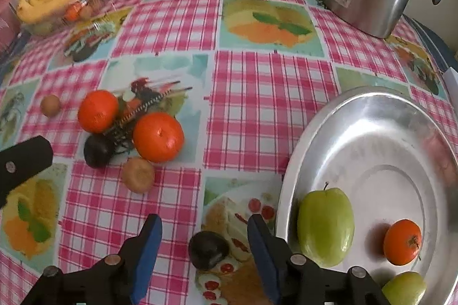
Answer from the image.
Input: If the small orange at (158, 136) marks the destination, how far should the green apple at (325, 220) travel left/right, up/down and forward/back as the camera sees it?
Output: 10.0 centimetres left, 5.1 centimetres up, 3.4 centimetres forward
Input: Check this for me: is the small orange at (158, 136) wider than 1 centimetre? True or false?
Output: true
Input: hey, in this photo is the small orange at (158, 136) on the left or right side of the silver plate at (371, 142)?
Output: left
